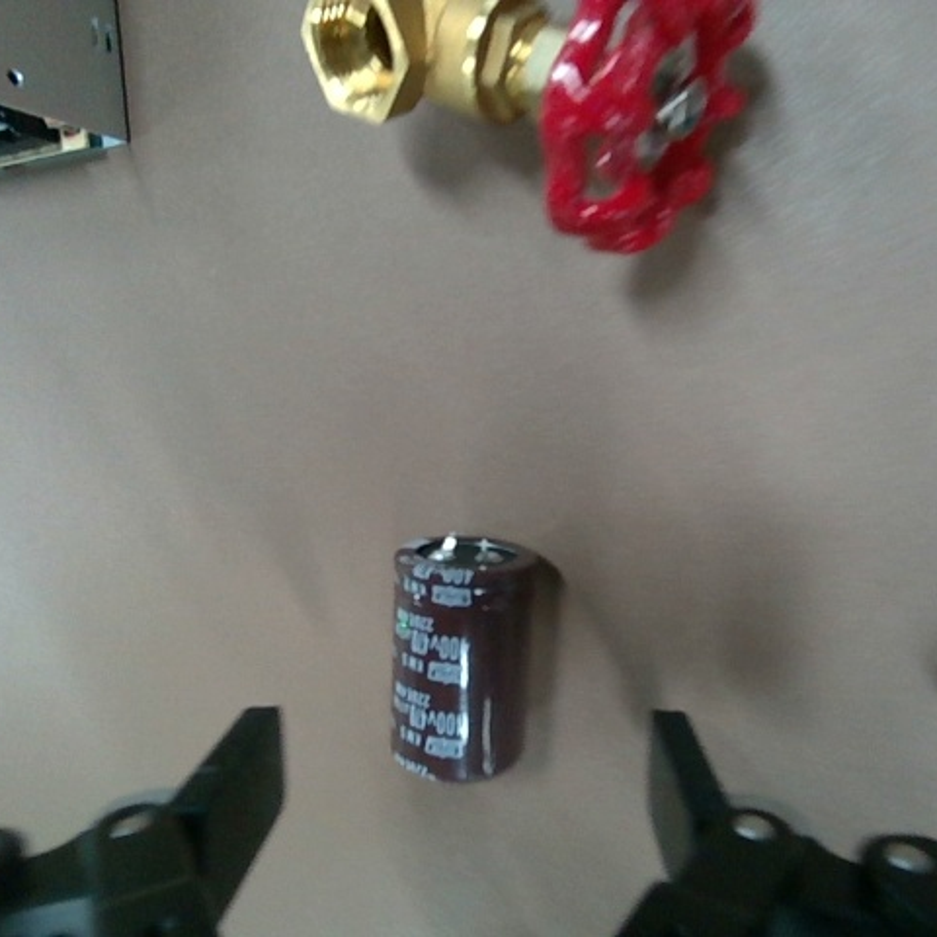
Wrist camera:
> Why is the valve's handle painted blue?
It isn't blue; the handle is red.
> On which side, left or right, of the fingers is the red handwheel near (x=625, y=114)? Return JSON.
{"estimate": "right"}
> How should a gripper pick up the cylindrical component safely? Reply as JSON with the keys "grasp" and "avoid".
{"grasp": "close the jaws gently on opposite sides of the cylinder's body", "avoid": "squeezing hard or touching the metal terminals on its end"}
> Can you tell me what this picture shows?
A dark brown capacitor lies on a plain beige-grey surface between two black gripper fingers, with a red-handled brass valve above it and part of a metal-cased device in the top left corner.
